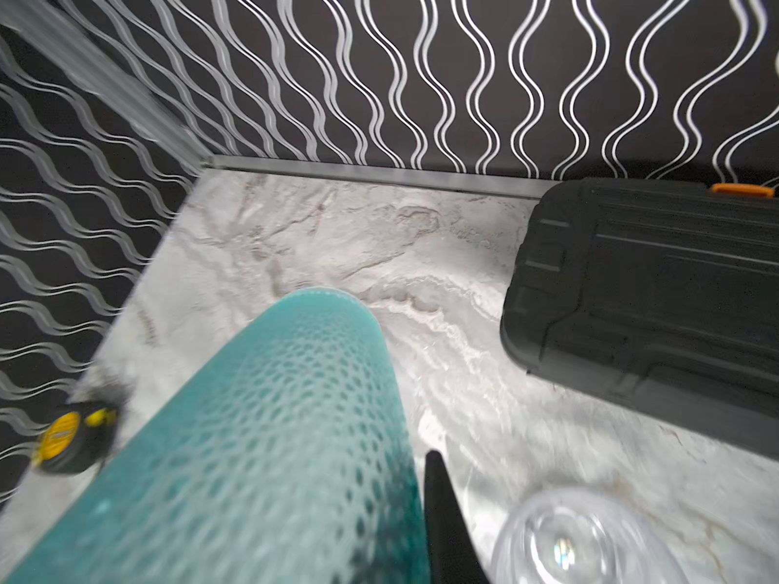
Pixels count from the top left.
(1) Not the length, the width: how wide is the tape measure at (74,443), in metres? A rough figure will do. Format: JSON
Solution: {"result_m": 0.07}
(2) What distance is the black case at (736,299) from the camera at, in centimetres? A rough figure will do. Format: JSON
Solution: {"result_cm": 19}
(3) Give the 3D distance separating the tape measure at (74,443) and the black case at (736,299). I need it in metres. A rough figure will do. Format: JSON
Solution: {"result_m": 0.59}
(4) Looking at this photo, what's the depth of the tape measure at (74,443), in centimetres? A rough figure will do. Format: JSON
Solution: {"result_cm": 35}
